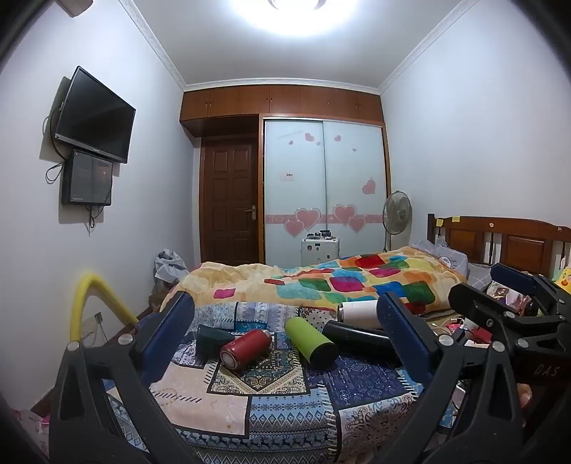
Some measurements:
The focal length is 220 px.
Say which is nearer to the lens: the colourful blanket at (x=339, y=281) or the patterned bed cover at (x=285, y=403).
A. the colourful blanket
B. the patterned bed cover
B. the patterned bed cover
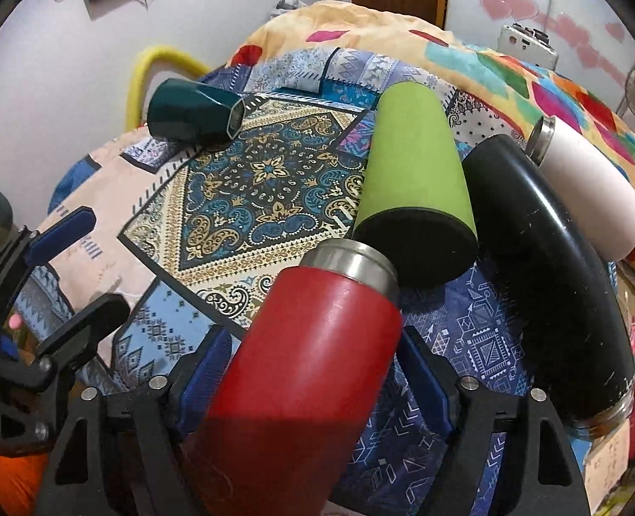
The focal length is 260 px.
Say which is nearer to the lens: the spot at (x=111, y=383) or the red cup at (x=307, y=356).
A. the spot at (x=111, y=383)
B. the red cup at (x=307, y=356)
B. the red cup at (x=307, y=356)
